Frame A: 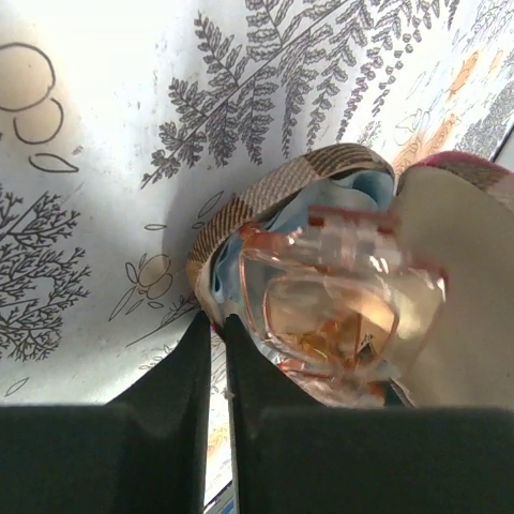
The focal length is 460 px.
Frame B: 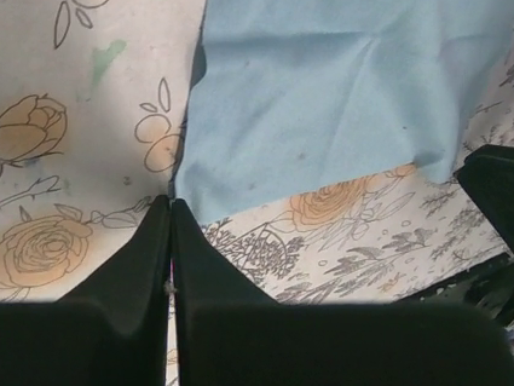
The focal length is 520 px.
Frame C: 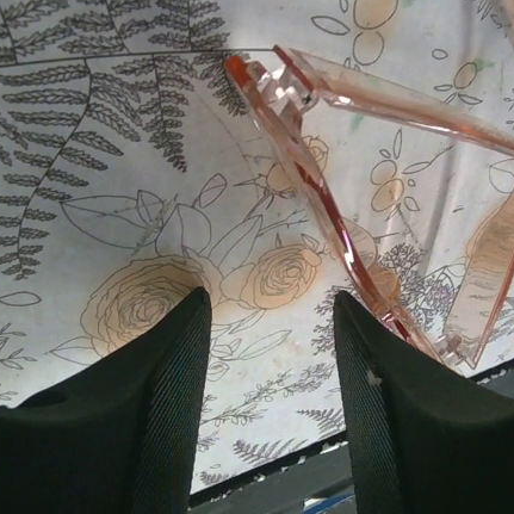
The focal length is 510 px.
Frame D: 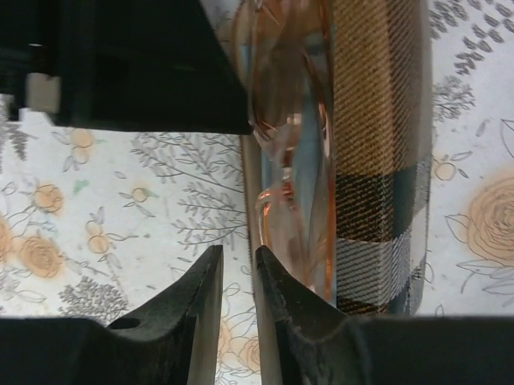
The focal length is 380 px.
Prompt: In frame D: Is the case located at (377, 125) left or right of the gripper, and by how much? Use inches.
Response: Right: 1.3in

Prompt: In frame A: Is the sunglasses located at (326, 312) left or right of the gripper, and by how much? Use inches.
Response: Right: 1.1in

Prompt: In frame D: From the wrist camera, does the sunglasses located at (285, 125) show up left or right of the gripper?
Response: Right

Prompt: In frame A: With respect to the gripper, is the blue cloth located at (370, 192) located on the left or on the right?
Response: Right

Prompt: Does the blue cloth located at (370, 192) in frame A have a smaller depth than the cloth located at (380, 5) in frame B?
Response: Yes

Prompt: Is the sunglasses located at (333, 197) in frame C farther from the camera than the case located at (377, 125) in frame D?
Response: Yes

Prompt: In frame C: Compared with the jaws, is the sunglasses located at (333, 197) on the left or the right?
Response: Right

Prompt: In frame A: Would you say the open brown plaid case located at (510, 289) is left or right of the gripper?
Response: Right

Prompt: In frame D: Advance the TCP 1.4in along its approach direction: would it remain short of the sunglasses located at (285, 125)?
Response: Yes

